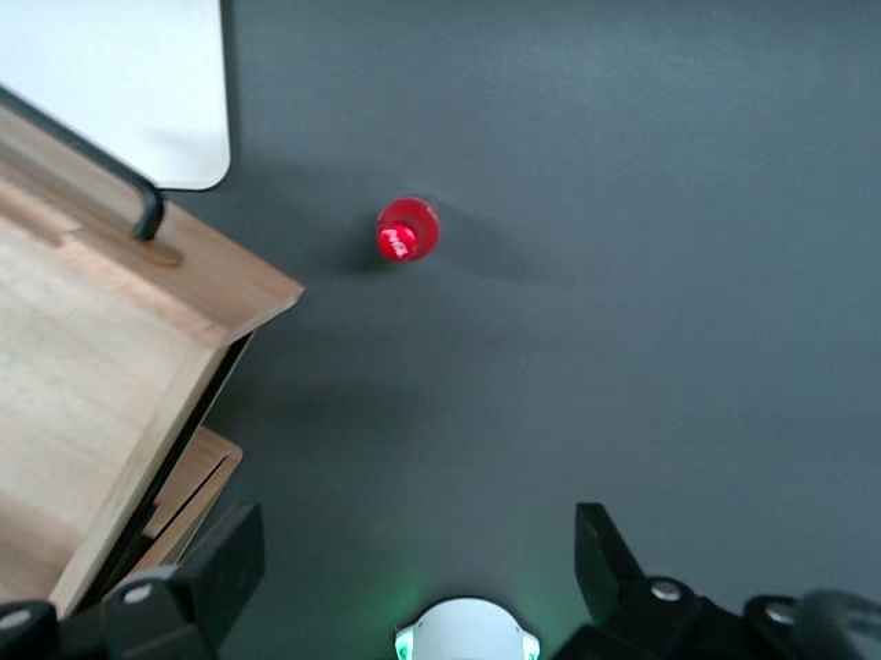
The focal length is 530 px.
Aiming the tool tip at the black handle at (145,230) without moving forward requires 6 inches left and 4 inches up.
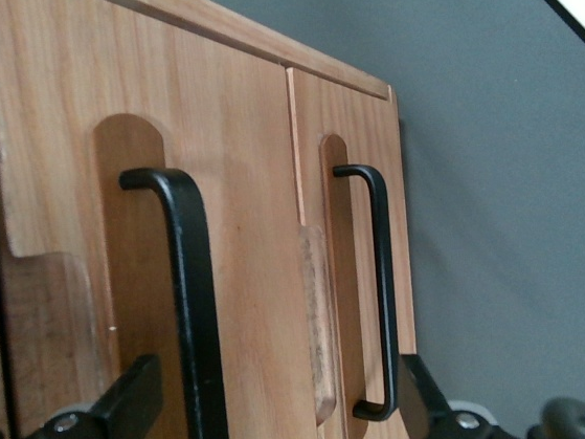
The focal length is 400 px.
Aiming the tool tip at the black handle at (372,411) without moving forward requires 2 inches right and 4 inches down.
